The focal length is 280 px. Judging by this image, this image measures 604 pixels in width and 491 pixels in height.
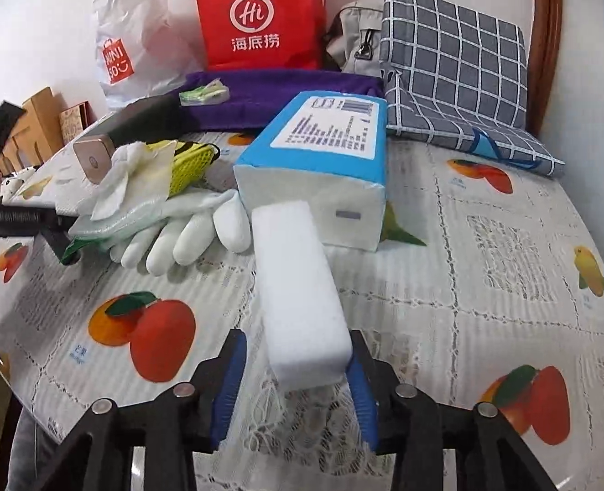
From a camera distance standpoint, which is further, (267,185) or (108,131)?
(108,131)

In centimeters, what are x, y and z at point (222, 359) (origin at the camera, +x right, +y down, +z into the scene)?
(-2.7, 3.8, 8.7)

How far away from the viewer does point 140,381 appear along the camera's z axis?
0.405ft

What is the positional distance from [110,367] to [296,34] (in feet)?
1.788

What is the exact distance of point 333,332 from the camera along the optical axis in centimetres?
10.1

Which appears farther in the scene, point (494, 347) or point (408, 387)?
point (494, 347)

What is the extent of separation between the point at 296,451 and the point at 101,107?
103.5 cm

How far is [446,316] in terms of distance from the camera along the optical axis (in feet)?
0.486

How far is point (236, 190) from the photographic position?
0.181 meters

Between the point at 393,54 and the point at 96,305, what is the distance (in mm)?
469

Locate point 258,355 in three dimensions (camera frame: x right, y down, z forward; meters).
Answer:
(-0.023, 0.057, 0.137)

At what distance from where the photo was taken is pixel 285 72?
43.3 centimetres

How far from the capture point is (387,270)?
0.173 meters

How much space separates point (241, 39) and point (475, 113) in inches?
17.17

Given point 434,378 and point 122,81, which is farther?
point 122,81

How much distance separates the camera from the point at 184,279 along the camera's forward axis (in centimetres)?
17.2

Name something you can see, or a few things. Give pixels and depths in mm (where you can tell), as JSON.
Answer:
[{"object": "white sponge block", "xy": [297, 289], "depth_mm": 114}, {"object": "checked cushion", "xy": [452, 64], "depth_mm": 329}, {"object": "red paper bag", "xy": [262, 13]}, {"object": "fruit-print tablecloth", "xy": [495, 274], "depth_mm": 167}, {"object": "blue tissue pack", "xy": [325, 156], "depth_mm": 156}, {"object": "grey pouch", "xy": [357, 41], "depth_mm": 409}]

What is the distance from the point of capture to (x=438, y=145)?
0.964 feet
